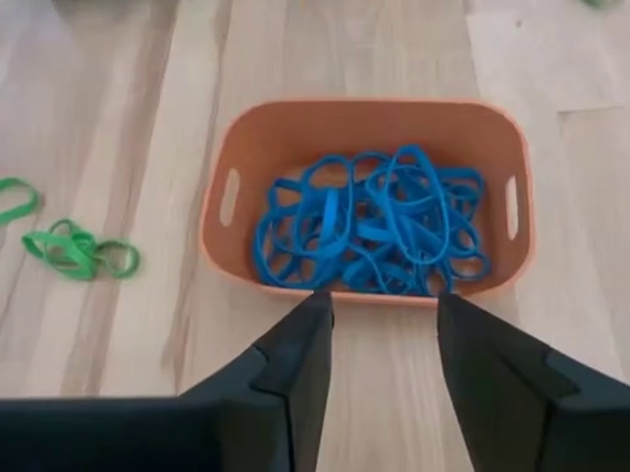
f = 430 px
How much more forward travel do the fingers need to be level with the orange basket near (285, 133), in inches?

6.1 in

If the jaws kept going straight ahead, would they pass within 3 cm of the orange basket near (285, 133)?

Nope

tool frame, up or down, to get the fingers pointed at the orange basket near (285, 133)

Up

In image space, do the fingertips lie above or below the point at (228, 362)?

Above

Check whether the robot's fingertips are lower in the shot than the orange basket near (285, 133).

Yep

